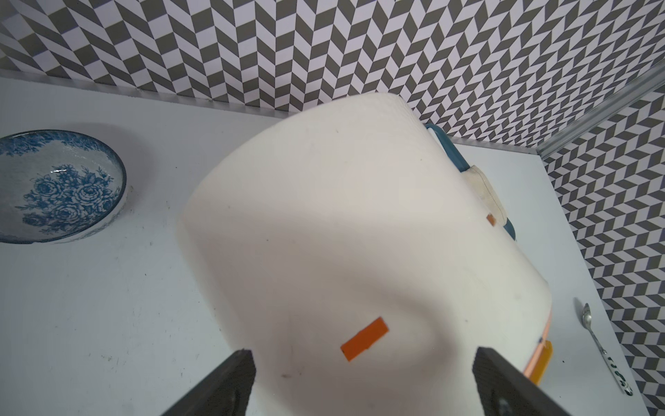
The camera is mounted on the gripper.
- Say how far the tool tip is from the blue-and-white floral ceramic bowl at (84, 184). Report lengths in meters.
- 0.377 meters
